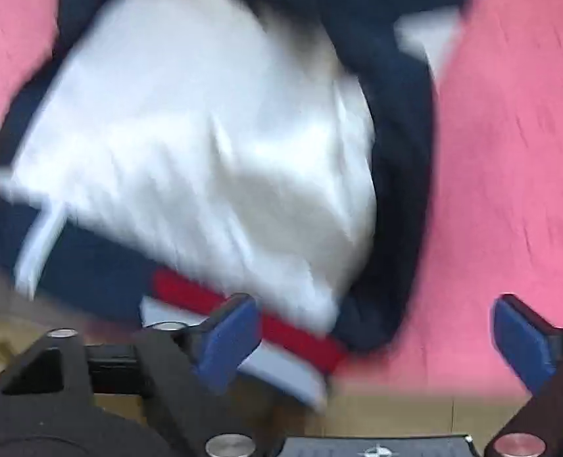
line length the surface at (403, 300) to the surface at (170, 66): 25 cm
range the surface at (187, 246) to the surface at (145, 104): 12 cm
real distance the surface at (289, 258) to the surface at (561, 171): 21 cm
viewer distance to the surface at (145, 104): 36 cm
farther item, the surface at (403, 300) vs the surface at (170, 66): The surface at (170, 66)
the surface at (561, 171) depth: 33 cm
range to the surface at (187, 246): 31 cm
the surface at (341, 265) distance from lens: 30 cm
